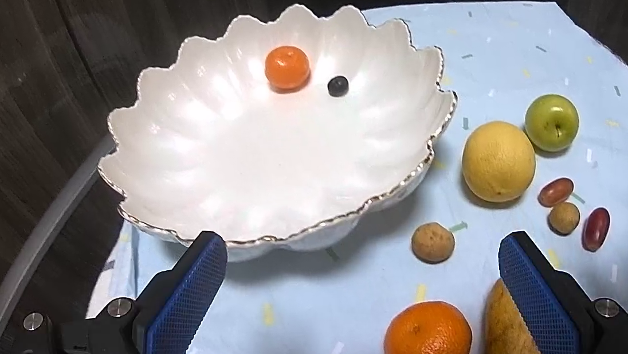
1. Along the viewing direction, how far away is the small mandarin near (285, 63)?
33.3 cm
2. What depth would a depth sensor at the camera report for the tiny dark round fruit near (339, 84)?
33.5 cm
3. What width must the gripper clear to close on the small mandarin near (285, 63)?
4.4 cm
